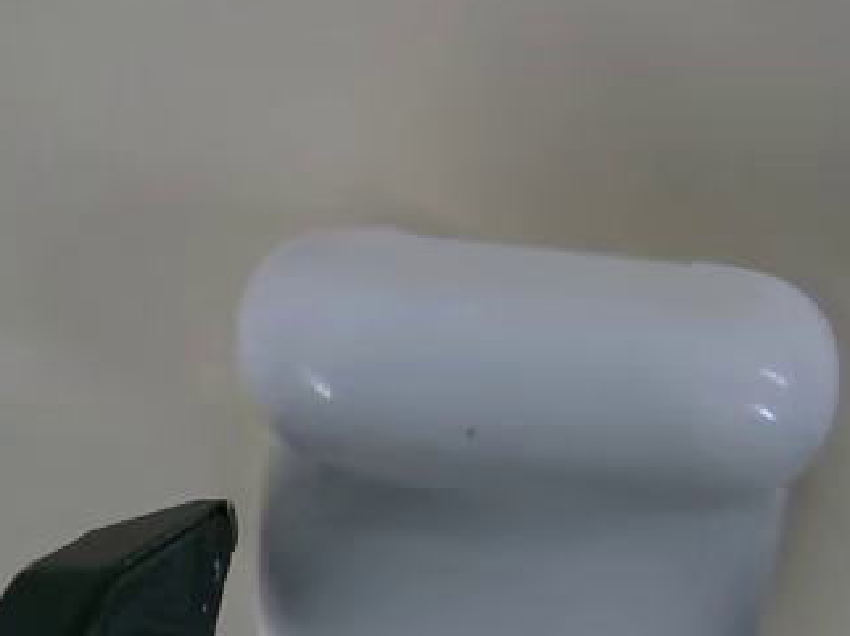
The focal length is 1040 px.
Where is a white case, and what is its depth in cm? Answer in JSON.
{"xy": [539, 513], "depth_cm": 9.9}
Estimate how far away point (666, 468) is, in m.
0.097
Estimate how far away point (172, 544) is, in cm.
8.5
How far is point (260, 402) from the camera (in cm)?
9.8
